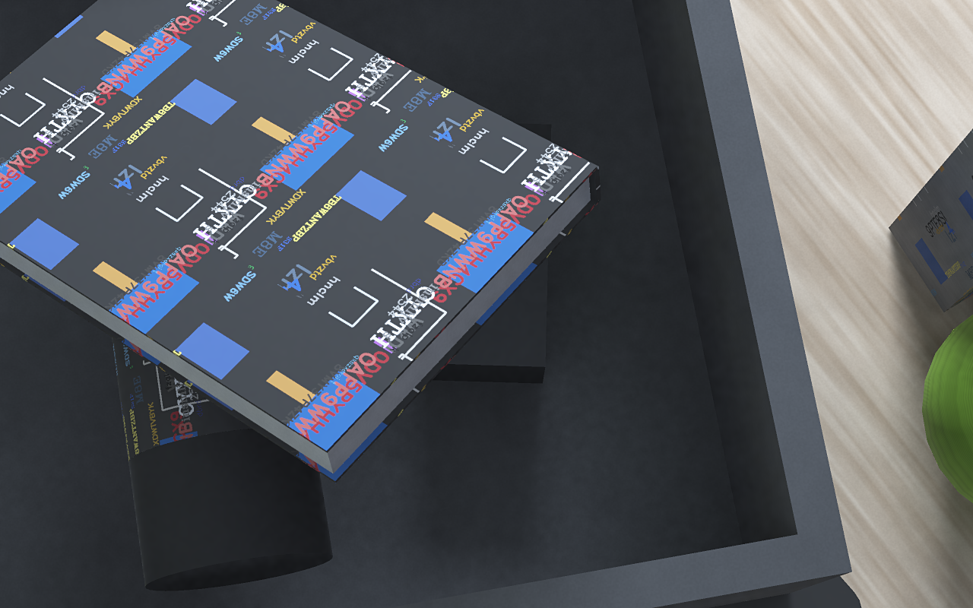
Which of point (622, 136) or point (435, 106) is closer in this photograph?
point (435, 106)

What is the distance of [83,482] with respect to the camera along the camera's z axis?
68.8 cm

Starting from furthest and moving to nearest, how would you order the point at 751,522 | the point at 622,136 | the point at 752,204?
the point at 622,136, the point at 751,522, the point at 752,204

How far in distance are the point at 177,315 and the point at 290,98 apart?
8.6 cm

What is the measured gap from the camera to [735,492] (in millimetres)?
679

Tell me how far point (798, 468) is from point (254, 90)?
0.201 metres

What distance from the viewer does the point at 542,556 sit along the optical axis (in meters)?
0.683

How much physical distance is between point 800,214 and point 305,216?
22.9cm

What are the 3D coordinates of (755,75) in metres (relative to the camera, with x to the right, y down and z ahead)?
(0.101, -0.086, 0.722)

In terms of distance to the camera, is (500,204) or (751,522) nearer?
(500,204)

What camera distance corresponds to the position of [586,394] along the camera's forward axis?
694mm

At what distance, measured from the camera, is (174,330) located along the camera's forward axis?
535 mm

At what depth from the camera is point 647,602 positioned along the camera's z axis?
564 mm

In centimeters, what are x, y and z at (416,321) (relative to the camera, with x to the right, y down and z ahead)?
(-1.9, 0.5, 52.9)

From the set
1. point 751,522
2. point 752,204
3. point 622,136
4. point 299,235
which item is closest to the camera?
point 299,235

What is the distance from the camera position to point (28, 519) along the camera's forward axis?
2.250ft

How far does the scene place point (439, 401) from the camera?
0.694 meters

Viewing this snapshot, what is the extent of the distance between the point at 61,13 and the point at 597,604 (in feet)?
1.049

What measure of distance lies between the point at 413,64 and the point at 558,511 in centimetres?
17.6

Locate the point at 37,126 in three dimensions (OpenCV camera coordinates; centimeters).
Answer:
(-13.8, -5.4, 58.8)

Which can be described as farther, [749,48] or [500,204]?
[749,48]

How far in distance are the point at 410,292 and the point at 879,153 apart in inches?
9.93

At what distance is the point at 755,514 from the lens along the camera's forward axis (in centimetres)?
64.1
